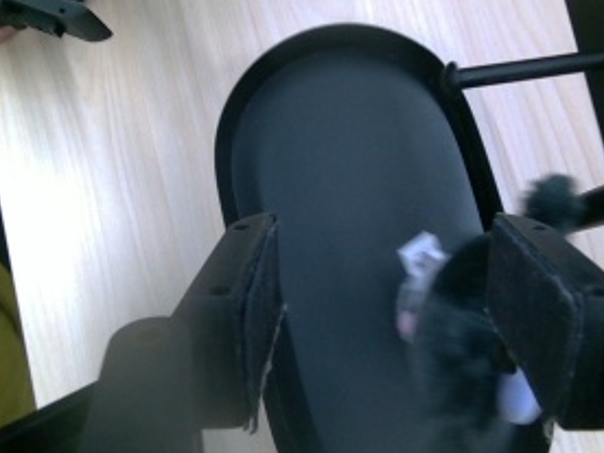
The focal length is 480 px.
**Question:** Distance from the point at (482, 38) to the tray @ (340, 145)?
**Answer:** 11.9 cm.

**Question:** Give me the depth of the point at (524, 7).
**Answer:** 30.0 cm.

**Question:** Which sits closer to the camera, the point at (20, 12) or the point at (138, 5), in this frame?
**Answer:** The point at (20, 12).

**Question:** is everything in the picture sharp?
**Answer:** no, the stuff near the right gripper jaw is badly blurred.

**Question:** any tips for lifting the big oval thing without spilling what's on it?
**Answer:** keep it level and lift slowly

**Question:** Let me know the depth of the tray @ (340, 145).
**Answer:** 30.1 cm.

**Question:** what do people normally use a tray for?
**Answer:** holding or carrying things

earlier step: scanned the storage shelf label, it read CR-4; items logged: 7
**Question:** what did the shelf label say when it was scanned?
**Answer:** CR-4

